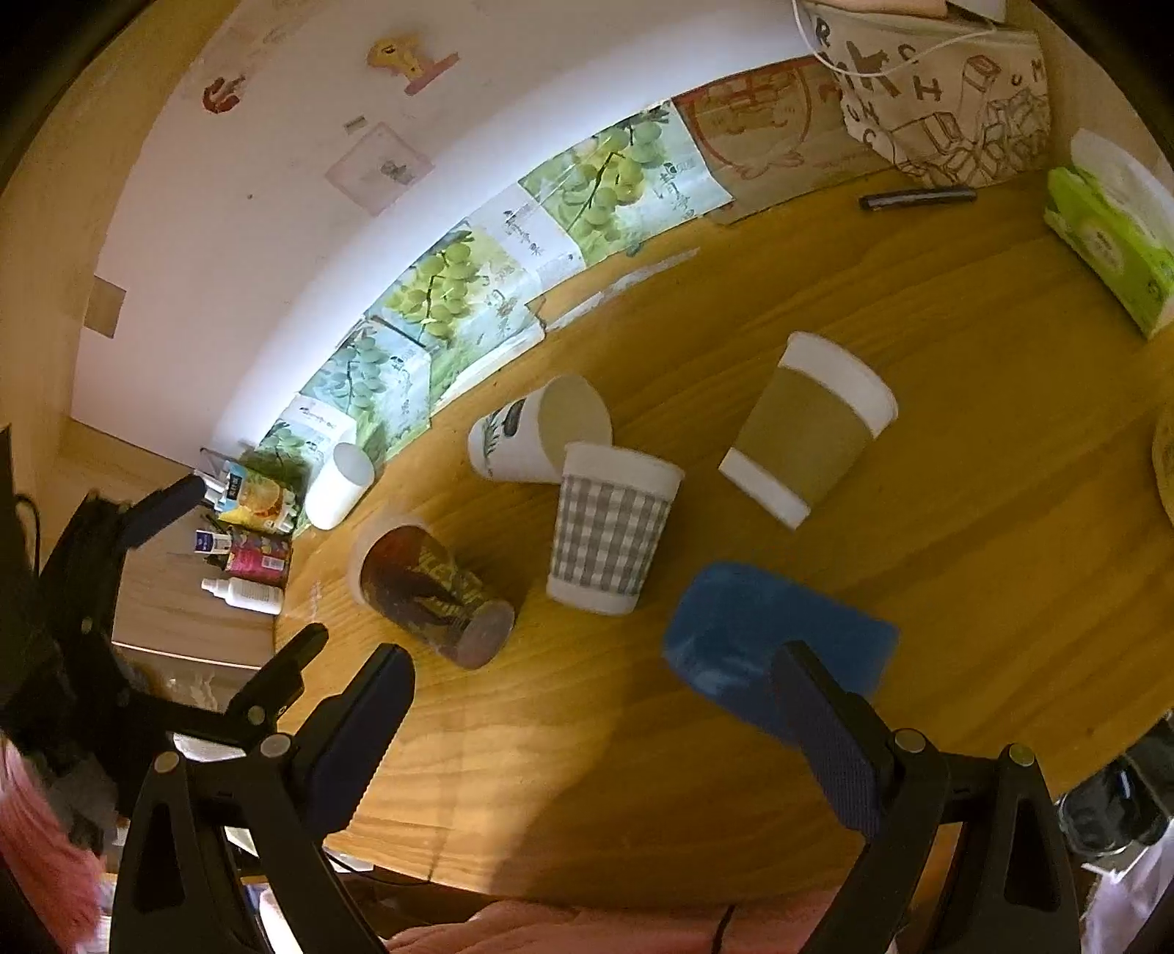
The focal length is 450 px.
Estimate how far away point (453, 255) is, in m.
0.371
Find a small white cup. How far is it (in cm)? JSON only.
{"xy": [336, 484], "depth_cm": 43.2}
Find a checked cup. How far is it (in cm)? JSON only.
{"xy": [610, 528], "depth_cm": 23.1}
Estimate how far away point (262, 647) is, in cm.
52.3
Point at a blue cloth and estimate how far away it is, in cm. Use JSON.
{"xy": [762, 647], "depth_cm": 17.5}
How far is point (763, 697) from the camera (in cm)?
17.3
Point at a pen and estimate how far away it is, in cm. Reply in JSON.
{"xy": [919, 197], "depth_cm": 21.7}
